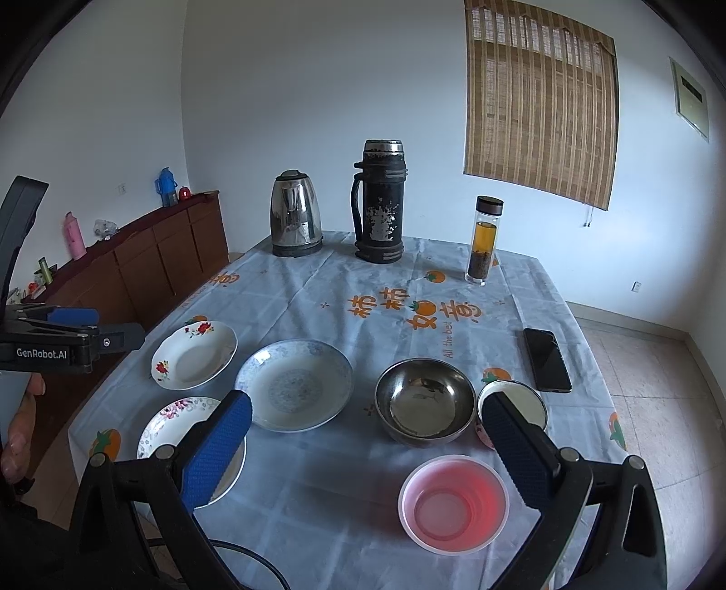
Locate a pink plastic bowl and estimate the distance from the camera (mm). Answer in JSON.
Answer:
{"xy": [453, 503], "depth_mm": 257}

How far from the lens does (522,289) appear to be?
0.651 metres

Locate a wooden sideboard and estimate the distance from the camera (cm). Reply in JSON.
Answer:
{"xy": [149, 253], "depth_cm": 163.5}

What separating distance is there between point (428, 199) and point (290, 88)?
139.5 centimetres

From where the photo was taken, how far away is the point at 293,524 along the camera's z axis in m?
0.238

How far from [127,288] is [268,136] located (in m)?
1.612

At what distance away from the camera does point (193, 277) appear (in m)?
2.173

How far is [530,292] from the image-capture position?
64.2 centimetres

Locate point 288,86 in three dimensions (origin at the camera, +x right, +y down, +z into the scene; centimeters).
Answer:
(-59.2, -172.8, 155.5)

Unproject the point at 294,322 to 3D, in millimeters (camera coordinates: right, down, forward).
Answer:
(-140, 21, 536)

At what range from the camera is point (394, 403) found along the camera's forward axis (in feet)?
1.154

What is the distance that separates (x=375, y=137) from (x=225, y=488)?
204.4 cm

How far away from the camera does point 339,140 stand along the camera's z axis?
5.758 feet

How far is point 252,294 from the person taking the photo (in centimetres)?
62.2

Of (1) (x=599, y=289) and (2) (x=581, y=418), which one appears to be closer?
(2) (x=581, y=418)

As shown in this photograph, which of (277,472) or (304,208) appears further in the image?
(304,208)

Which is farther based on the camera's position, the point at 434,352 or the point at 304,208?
the point at 304,208

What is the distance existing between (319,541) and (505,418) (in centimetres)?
26.9

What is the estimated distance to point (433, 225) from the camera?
1947 millimetres
